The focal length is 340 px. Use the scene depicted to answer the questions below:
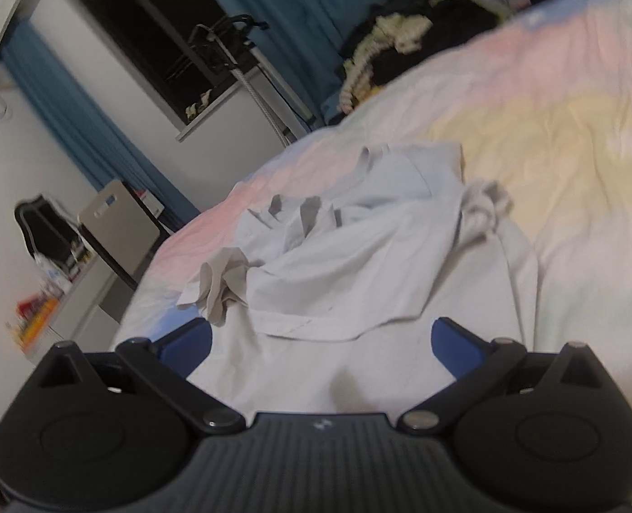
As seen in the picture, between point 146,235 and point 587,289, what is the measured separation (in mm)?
1533

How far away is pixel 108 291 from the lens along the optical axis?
4.430 feet

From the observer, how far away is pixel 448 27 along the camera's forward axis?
867 mm

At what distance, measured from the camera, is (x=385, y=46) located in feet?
3.61

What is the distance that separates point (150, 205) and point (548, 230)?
197.6 cm

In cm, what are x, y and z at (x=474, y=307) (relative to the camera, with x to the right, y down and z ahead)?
(9.2, 3.1, 18.2)

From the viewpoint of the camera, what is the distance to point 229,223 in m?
0.62

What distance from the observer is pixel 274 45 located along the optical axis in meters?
1.30

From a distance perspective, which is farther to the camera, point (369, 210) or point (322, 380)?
point (369, 210)

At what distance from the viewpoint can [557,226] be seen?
0.20 meters

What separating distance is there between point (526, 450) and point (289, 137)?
61.96 inches

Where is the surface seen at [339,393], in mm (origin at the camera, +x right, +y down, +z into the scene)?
(15, 89, 207)

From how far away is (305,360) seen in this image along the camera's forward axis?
25.7 cm

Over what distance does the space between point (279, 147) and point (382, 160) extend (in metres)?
1.50

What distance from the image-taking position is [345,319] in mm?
250

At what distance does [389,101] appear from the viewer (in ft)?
1.85

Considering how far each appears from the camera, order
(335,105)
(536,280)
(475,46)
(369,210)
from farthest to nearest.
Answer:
(335,105) → (475,46) → (369,210) → (536,280)

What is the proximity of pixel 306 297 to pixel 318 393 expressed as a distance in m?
0.08

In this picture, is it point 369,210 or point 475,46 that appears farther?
point 475,46

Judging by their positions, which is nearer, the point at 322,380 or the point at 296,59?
the point at 322,380

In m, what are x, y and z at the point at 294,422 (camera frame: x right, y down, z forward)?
(-0.004, 0.031, 0.058)

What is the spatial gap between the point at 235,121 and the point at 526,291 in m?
1.78

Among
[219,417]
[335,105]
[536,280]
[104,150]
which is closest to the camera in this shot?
[219,417]
